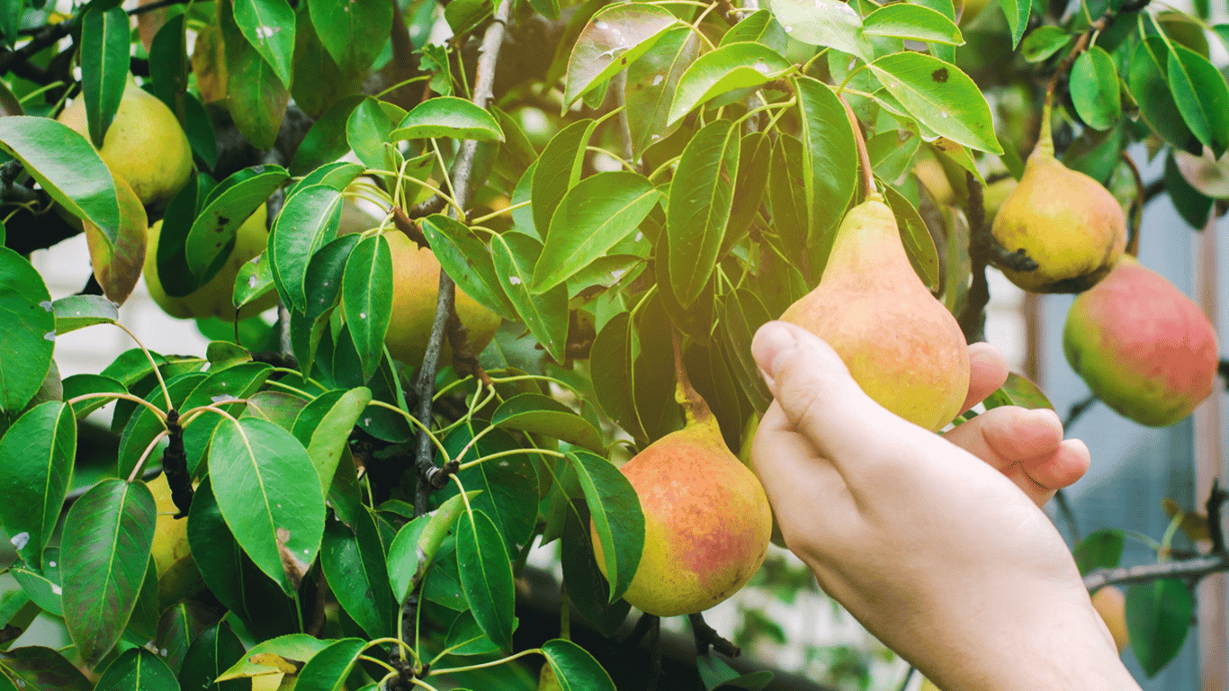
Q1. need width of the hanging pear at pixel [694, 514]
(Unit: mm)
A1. 71mm

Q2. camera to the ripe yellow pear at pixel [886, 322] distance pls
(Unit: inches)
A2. 14.6in

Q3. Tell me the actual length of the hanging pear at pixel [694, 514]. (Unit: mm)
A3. 113mm

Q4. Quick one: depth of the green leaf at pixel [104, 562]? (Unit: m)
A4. 0.390m

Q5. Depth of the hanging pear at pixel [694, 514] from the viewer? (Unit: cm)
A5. 44.1cm

